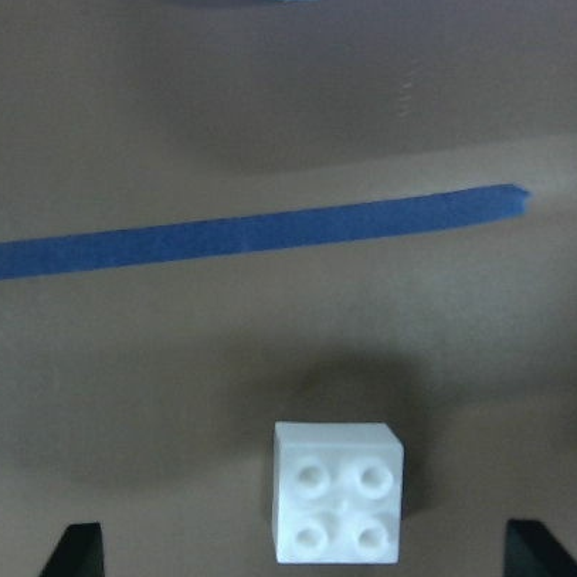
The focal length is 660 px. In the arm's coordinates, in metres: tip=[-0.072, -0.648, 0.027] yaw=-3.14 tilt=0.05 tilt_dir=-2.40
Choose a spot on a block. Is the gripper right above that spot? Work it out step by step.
Block: pixel (339, 471)
Where the gripper would land: (302, 512)
Gap right in the picture: about 0.009 m
Gap up in the picture: about 0.010 m
Picture right, in the arm's axes = (cos(yaw), sin(yaw)) = (cos(-3.14), sin(-3.14)) = (-1.000, -0.002)
Picture up, in the arm's axes = (-sin(yaw), cos(yaw)) = (0.002, -1.000)
Move = gap right * picture right + gap up * picture up = 0.009 * (-1.000, -0.002) + 0.010 * (0.002, -1.000) = (-0.009, -0.010) m
Goal = tip + move = (-0.072, -0.648) + (-0.009, -0.010) = (-0.081, -0.658) m
Length of the move = sqrt((-0.009)^2 + (-0.010)^2) = 0.013 m
Lined up (within 0.02 m)? 0.013 < 0.02, so yes
